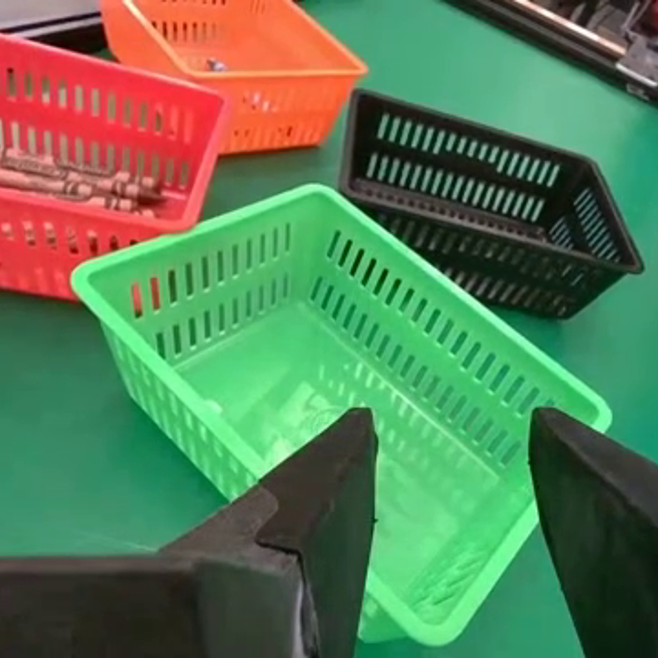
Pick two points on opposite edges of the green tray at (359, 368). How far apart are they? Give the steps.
Real size ≈ 15.7 cm
Opposite edges: (131, 248), (521, 547)
Size in the image = √((521 - 131)² + (547 - 248)²) = 491 px
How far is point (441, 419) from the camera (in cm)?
25.6
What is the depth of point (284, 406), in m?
0.24
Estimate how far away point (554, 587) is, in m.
0.22
